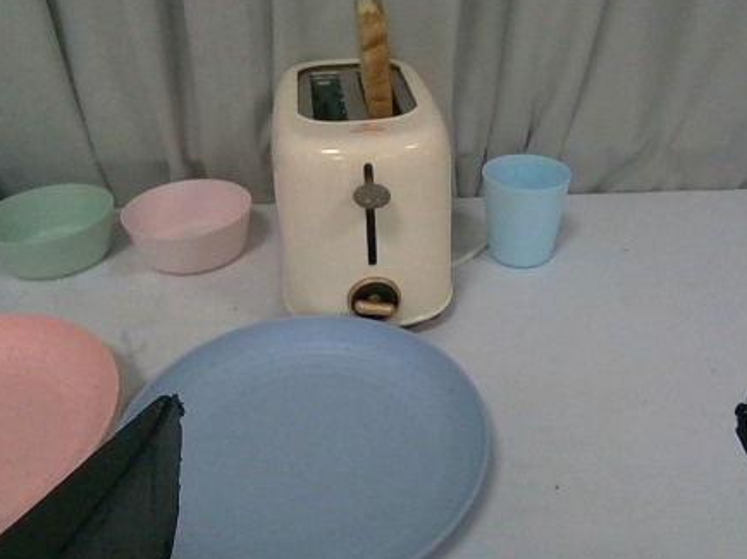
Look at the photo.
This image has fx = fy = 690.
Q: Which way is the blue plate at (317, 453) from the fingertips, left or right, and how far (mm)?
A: About 47 mm to the left.
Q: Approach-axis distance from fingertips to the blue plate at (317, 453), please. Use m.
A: Approx. 0.233 m.
